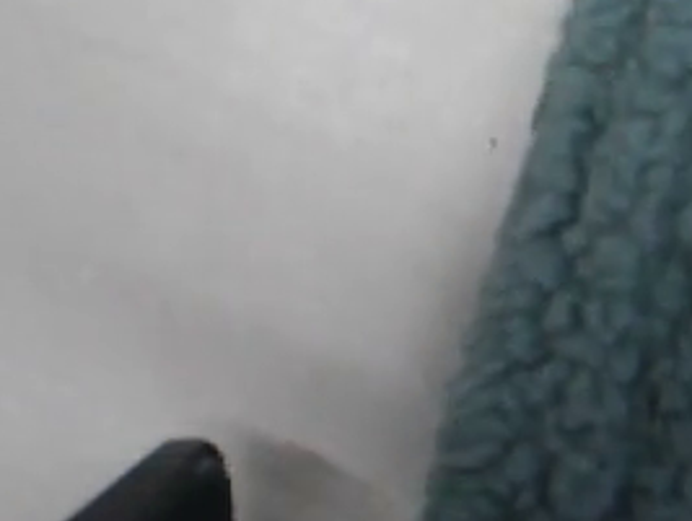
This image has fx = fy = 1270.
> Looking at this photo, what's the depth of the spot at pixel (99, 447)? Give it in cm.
14.4 cm
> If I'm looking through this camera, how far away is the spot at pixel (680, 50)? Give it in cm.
12.6 cm
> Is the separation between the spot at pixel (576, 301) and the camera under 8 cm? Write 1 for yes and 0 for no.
0
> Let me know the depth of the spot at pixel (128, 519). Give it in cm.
10.1 cm
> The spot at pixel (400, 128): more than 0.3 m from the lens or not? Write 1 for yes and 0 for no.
0
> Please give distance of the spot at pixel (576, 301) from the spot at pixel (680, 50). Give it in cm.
2.8 cm
